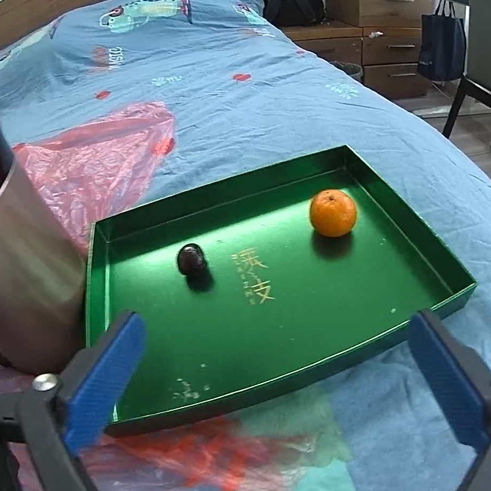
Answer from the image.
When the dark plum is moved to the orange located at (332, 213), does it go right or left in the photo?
right
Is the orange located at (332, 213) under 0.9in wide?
no
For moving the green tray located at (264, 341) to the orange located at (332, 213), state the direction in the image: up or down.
up
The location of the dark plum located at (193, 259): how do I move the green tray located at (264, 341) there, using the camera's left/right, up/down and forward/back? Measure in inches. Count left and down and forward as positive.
2.5, -2.3, 1.5
